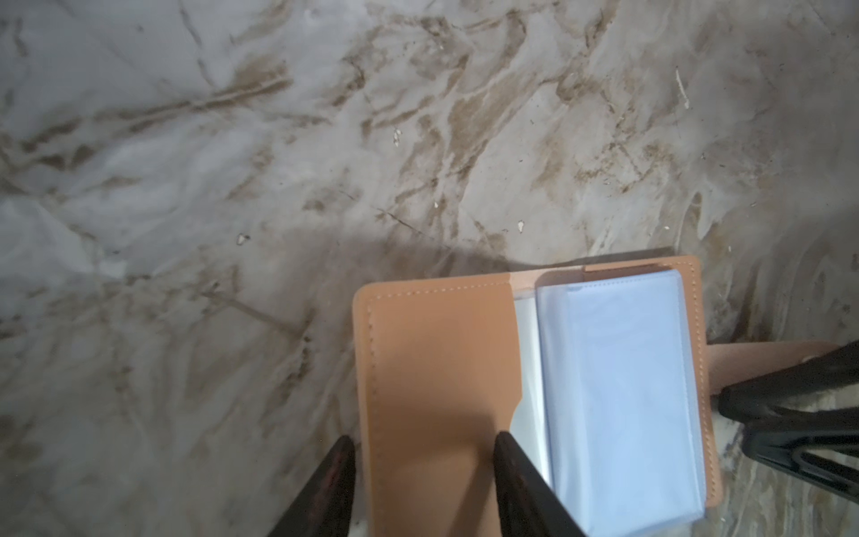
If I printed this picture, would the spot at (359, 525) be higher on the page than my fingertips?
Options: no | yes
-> no
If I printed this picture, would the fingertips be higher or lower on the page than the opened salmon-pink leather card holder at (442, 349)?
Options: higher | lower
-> lower
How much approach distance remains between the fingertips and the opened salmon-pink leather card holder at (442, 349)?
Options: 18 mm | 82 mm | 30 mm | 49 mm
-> 18 mm
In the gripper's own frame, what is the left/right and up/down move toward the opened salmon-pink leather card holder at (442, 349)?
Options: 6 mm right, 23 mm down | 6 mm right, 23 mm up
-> 6 mm right, 23 mm up
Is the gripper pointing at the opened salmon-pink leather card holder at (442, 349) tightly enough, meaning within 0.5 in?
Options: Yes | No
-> No
